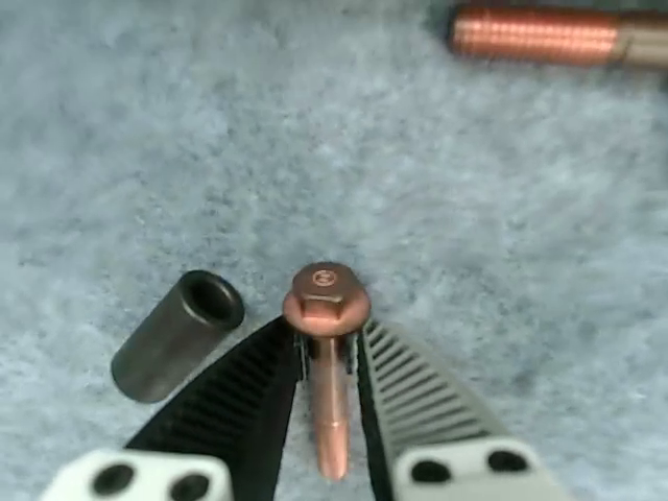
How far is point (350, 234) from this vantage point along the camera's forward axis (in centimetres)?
11.3

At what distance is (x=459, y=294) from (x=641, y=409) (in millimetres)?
68

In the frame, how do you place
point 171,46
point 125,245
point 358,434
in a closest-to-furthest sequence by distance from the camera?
1. point 171,46
2. point 125,245
3. point 358,434

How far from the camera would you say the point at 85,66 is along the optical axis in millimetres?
98

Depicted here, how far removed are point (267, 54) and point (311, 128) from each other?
1.7cm

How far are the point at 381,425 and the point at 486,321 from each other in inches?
1.96

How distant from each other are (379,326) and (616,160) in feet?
0.212

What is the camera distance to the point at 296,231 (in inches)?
4.47

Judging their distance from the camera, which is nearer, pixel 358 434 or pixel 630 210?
pixel 630 210

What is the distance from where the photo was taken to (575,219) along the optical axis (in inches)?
4.30

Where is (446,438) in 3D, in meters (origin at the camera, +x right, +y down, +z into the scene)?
(0.020, 0.033, 0.083)

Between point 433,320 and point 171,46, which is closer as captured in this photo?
point 171,46

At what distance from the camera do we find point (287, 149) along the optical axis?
104 millimetres

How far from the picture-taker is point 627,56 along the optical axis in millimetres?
84

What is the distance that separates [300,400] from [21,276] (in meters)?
0.081

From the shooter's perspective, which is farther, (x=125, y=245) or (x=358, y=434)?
(x=358, y=434)

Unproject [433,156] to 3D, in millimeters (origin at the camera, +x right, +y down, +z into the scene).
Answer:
(22, -21, 104)

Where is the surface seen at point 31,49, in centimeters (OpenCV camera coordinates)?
(-6.2, -4.1, 9.7)

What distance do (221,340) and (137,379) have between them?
0.078 feet

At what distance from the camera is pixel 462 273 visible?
0.384ft

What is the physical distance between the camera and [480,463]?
7.5 cm

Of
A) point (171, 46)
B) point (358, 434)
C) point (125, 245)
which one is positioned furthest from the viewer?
point (358, 434)

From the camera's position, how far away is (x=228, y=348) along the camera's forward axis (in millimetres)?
131
